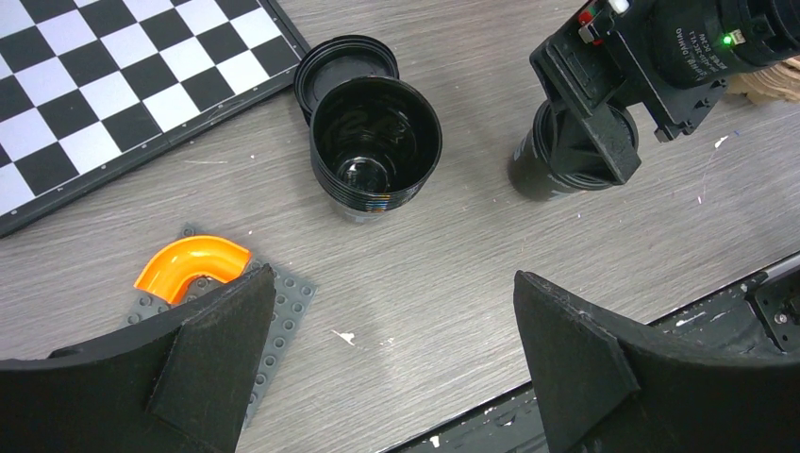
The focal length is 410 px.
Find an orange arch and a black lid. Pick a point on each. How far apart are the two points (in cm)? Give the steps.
Orange arch: pixel (201, 255), depth: about 32.7 cm
Black lid: pixel (348, 57), depth: about 37.5 cm
Offset across the image: about 21.2 cm
Depth offset = 37.5 - 32.7 = 4.8 cm
Total distance = sqrt(offset across the image^2 + depth offset^2) = sqrt(21.2^2 + 4.8^2) = 21.7 cm
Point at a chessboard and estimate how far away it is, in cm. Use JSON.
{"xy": [128, 71], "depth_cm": 35.8}
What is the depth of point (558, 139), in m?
0.296
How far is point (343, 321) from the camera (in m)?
0.364
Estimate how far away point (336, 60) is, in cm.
37.5
